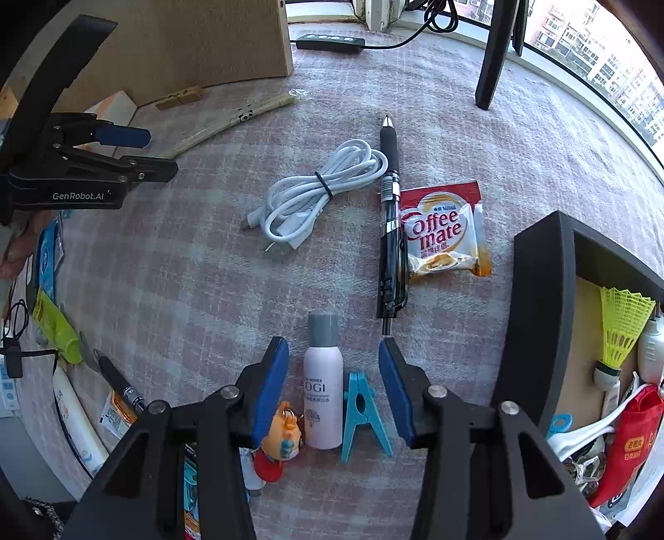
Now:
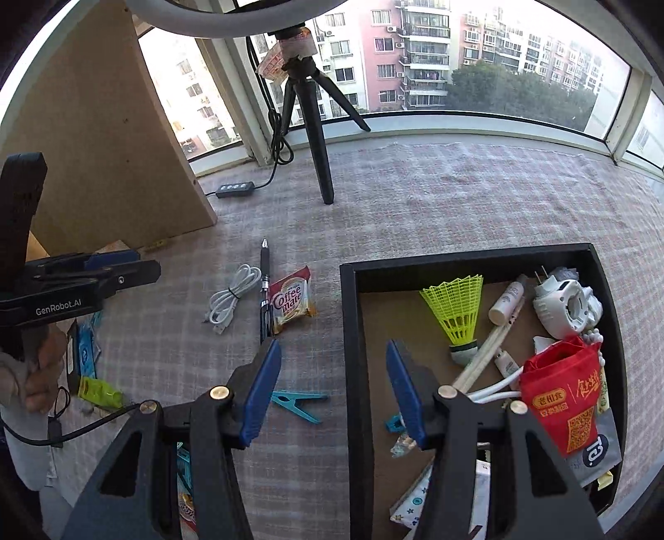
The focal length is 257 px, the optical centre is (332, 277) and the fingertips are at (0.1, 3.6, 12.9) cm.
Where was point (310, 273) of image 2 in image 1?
[479, 195]
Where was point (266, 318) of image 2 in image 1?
[395, 251]
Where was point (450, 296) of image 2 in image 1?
[636, 311]
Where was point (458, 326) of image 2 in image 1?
[617, 345]
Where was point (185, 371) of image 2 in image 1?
[191, 319]
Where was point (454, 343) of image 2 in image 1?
[604, 361]
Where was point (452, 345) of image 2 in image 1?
[601, 362]
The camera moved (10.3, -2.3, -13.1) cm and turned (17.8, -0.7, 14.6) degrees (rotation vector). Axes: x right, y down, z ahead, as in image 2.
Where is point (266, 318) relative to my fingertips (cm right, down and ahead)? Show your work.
In image 1: (395, 251)
Lens distortion: small
With the camera's turn undone = (395, 251) rotated by (-17.8, 0.7, -14.6) degrees = (400, 315)
Shift in x = 400 - 266 = 134 px
Pixels from centre = 400 - 332 = 68 px
Depth = (focal length * move right - pixels from centre * move ahead) / shift = (257 * 10.3 - 68 * (-13.1)) / 134 = (2647.1 - (-890.8)) / 134 = 3537.9 / 134 = 26.4 cm
Right of the camera ≈ -7.1 cm
Down from the camera ≈ 4.3 cm
Offset = (right, down, depth) - fingertips = (-7.1, 4.3, 26.4) - (0.1, 3.6, 12.9) = (-7.2, 0.7, 13.5) cm
If I closed now, would that point be between the fingertips? no
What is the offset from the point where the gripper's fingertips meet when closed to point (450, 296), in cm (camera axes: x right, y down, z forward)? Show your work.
In image 1: (636, 311)
Lens distortion: too large to triangulate
Estimated depth ≈ 21.0 cm
Right of the camera ≈ 10.4 cm
Down from the camera ≈ 1.7 cm
Offset = (right, down, depth) - fingertips = (10.4, 1.7, 21.0) - (0.1, 3.6, 12.9) = (10.3, -1.9, 8.1) cm
If I closed now, would that point be between the fingertips? no
